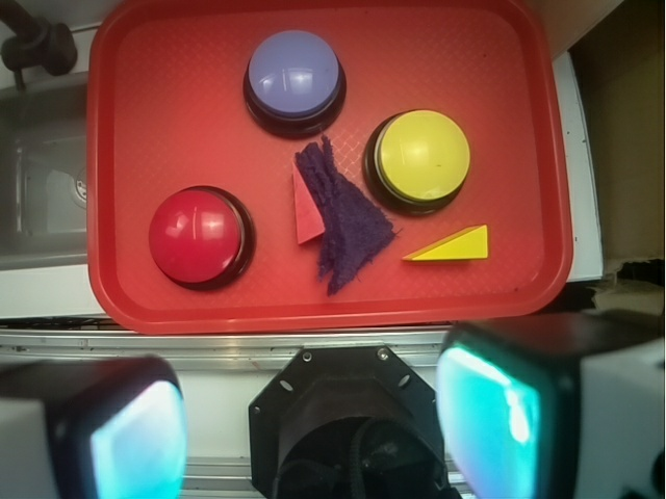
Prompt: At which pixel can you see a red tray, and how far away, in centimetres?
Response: (x=156, y=125), 28.9cm

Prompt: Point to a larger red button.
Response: (x=198, y=233)

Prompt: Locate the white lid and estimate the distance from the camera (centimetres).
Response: not found

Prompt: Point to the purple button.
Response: (x=295, y=75)

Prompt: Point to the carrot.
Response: not in this picture

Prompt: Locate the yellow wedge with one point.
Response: (x=452, y=245)

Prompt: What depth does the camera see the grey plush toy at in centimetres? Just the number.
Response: not in view

